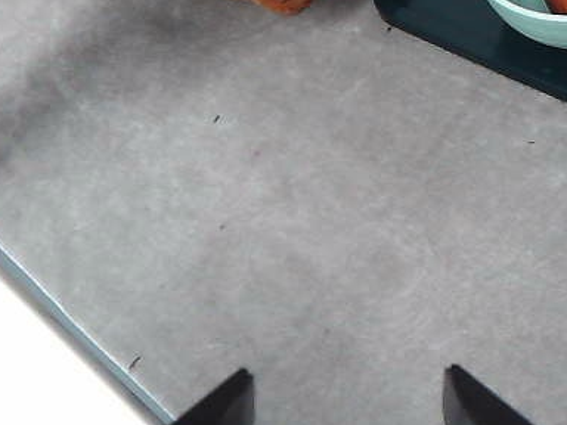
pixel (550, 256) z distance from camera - 309 mm
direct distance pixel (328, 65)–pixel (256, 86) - 50 mm
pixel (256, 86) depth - 432 mm
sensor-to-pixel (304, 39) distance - 429 mm
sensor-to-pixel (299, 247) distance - 371 mm
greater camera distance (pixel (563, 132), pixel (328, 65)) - pixel (328, 65)
